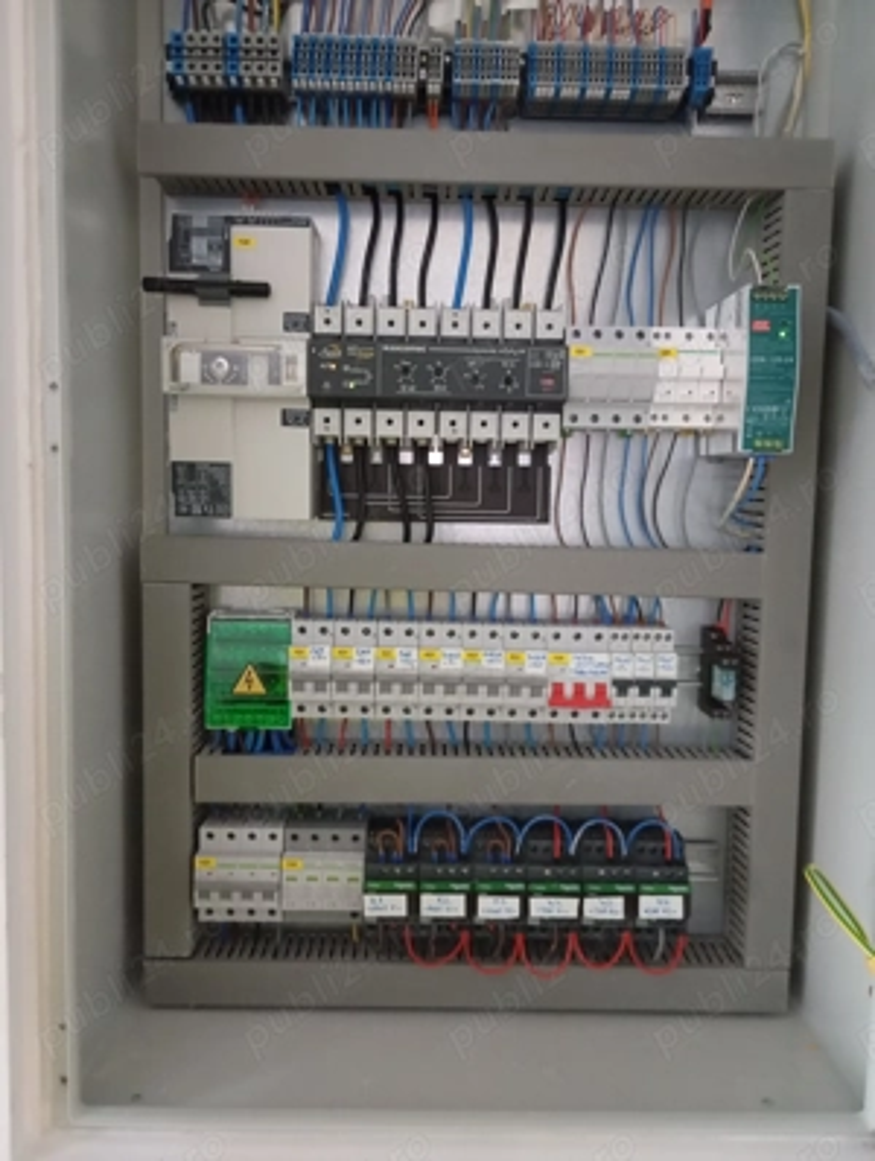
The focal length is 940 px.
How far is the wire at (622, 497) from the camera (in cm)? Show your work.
Edge pixels: (625, 435), (627, 545)
True size ≈ 9.4 cm
Apparent size = √((627 - 625)² + (545 - 435)²) = 110 px
Depth = focal length × true size / apparent size = 940 × 9.4 / 110 = 80.3 cm
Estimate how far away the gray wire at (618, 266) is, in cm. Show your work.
Edge pixels: (625, 209), (612, 324)
True size ≈ 10.0 cm
Apparent size = √((625 - 612)² + (324 - 209)²) = 116 px
Depth = focal length × true size / apparent size = 940 × 10.0 / 116 = 81.0 cm
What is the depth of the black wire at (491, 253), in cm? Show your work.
Edge pixels: (492, 196), (490, 308)
True size ≈ 9.5 cm
Apparent size = √((492 - 490)² + (308 - 196)²) = 112 px
Depth = focal length × true size / apparent size = 940 × 9.5 / 112 = 79.7 cm
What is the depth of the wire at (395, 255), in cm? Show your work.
Edge pixels: (397, 190), (394, 306)
True size ≈ 10.0 cm
Apparent size = √((397 - 394)² + (306 - 190)²) = 116 px
Depth = focal length × true size / apparent size = 940 × 10.0 / 116 = 81.0 cm
